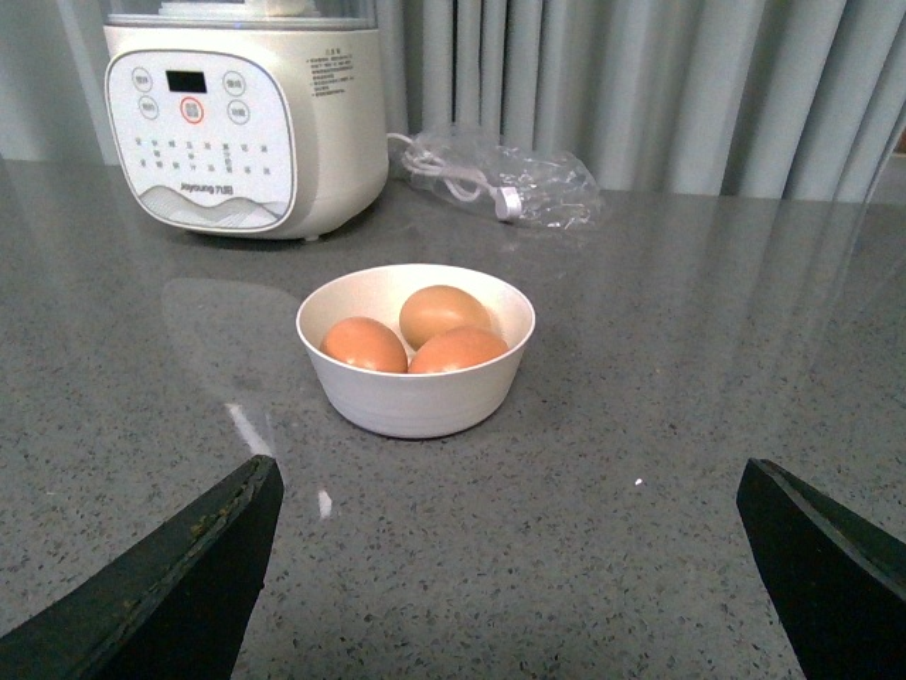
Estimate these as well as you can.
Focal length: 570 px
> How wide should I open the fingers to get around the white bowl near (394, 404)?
9.8 centimeters
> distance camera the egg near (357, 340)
27.3 centimeters
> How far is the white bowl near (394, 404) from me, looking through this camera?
25.1 centimeters
